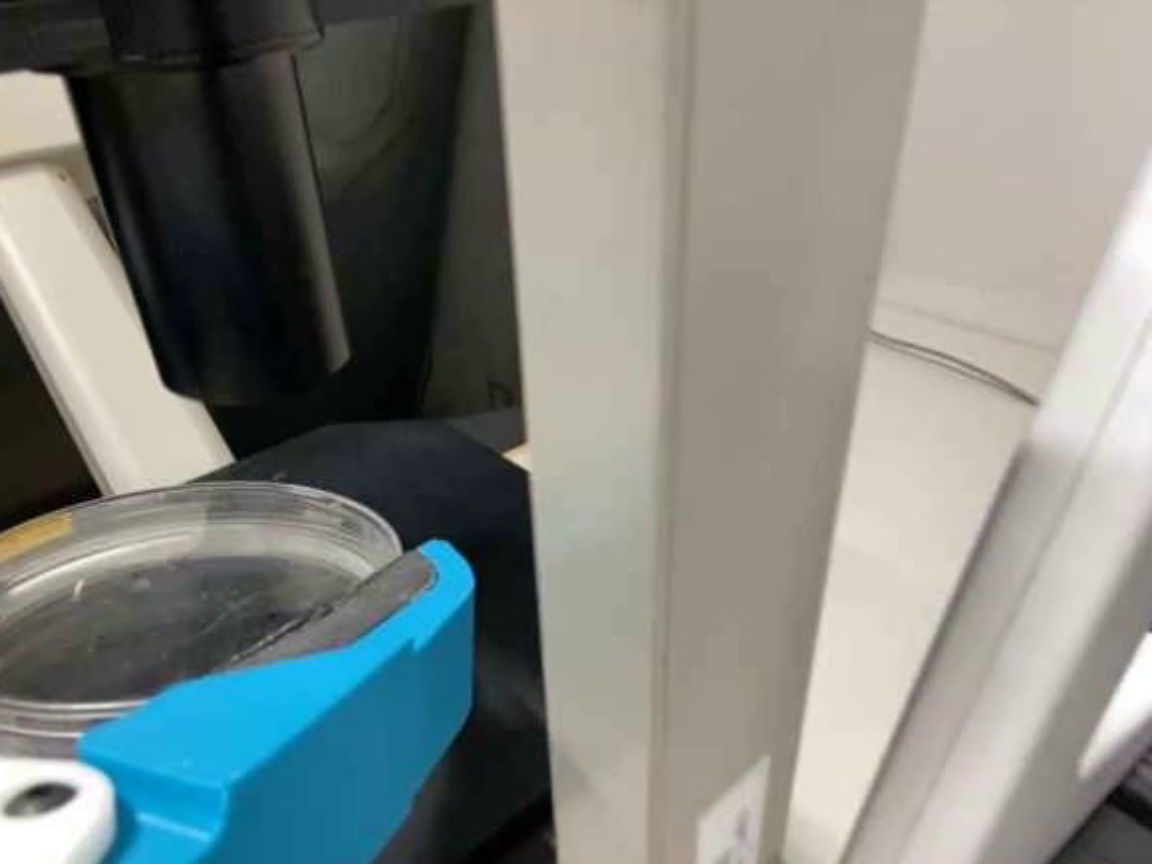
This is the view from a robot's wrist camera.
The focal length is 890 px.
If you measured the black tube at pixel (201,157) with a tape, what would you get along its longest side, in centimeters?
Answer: 6.2 centimeters
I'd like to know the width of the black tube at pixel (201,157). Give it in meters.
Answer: 0.038 meters
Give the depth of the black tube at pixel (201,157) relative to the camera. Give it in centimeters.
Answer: 15.7 centimeters
